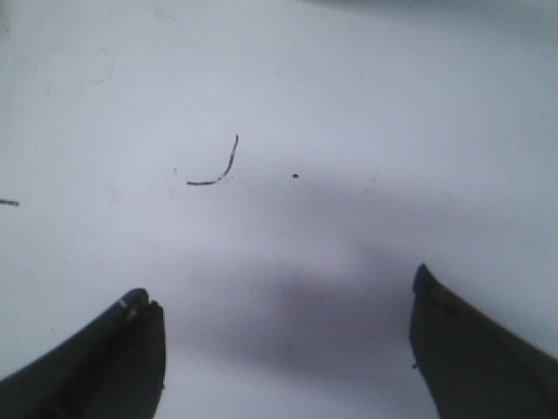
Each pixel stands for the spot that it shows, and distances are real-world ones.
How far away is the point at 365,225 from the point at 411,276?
1.49 inches

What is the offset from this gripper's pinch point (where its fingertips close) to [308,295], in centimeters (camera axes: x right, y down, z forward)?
(1.4, 2.0, 11.8)

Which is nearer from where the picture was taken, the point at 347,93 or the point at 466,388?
the point at 466,388

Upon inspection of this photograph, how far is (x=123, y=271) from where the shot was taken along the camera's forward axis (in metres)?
0.23

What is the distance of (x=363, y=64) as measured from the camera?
0.756ft

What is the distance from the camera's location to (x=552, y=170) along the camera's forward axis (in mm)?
240

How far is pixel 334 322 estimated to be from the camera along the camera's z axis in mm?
235

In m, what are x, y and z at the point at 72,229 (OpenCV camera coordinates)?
(-0.106, 0.015, 0.224)

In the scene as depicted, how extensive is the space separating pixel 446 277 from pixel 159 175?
6.51 inches

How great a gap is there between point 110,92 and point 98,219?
0.07 m

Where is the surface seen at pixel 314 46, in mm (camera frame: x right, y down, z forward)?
(20, -81, 228)

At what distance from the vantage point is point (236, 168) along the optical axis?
0.23 meters

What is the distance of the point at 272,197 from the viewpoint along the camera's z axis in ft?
0.76

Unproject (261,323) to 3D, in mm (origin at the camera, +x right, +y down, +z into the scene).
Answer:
(-8, 67, 233)

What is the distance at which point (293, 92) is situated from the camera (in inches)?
9.00

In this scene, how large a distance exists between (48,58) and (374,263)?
0.20m

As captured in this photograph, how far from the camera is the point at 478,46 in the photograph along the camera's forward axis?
0.768 feet

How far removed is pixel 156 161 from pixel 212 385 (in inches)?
4.87

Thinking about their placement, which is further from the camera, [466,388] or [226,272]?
[226,272]

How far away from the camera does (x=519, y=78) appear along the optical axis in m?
0.24

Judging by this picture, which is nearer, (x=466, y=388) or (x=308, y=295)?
(x=466, y=388)

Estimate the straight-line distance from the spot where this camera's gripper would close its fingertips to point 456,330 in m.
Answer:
0.04

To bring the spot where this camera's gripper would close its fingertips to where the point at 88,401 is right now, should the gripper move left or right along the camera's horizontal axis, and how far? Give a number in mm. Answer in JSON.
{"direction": "left", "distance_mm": 36}

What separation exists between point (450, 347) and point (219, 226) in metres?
0.15

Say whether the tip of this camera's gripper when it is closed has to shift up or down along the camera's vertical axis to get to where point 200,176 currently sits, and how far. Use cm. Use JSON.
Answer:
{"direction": "up", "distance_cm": 4.4}
